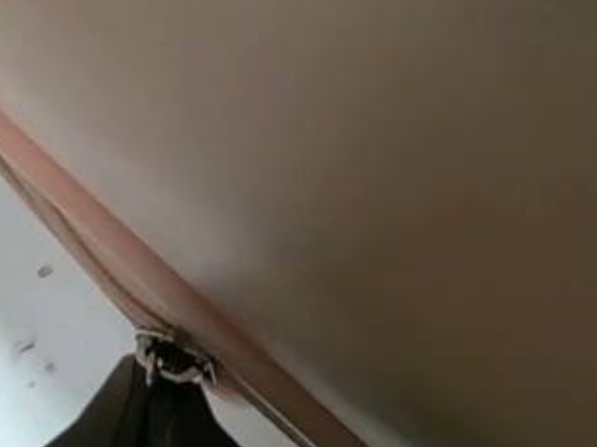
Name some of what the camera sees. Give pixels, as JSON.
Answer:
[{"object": "shell", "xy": [436, 85]}]

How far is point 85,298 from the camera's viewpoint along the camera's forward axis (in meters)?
0.253

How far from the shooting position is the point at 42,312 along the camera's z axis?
0.254m

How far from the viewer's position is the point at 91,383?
244 mm

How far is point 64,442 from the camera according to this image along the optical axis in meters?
0.093

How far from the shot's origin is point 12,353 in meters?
0.251

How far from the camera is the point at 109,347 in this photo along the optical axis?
0.808ft

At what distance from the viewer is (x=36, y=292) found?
256mm

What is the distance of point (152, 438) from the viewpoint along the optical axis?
0.098 metres
